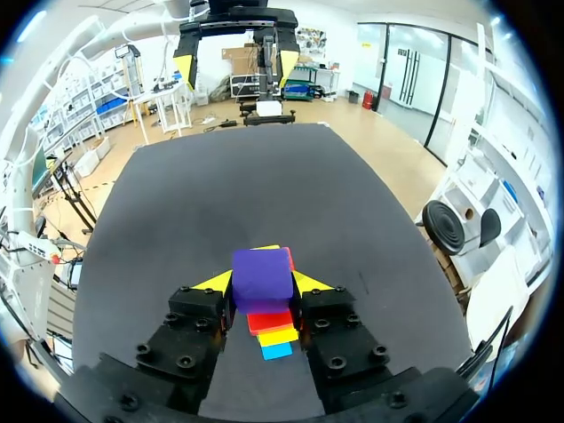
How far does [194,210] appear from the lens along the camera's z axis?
1.034 ft

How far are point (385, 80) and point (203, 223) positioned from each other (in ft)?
15.09

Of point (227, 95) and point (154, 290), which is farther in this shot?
point (227, 95)

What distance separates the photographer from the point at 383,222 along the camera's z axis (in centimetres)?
32.4

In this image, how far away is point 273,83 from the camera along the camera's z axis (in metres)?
2.02

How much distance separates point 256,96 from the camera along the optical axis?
3.04 m

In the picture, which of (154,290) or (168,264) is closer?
(154,290)

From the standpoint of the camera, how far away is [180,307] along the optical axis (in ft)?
0.22

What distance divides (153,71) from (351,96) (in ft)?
14.74

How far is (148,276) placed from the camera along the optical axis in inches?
8.64

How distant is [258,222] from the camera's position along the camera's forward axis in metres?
0.31

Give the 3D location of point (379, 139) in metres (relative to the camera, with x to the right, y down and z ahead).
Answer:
(1.490, -1.055, 2.410)

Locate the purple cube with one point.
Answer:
(262, 276)

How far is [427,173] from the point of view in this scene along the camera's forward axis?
1959 mm

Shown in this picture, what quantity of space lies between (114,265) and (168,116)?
343.4cm

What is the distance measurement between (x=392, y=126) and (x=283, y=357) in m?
3.98

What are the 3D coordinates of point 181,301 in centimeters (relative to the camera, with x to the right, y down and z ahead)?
(-4.3, 4.0, 6.7)

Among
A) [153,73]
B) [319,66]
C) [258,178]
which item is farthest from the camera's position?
[319,66]
